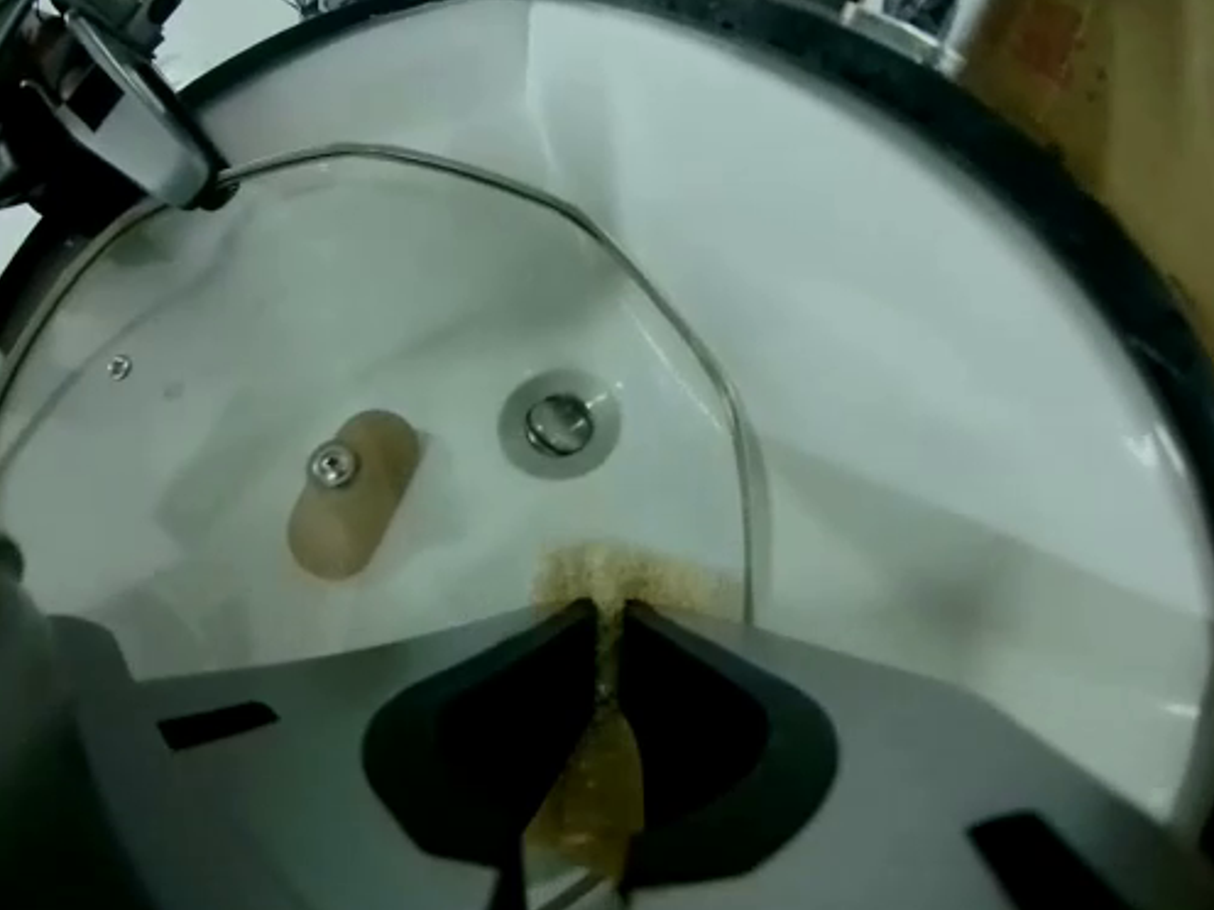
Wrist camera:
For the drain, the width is 6 centimetres.
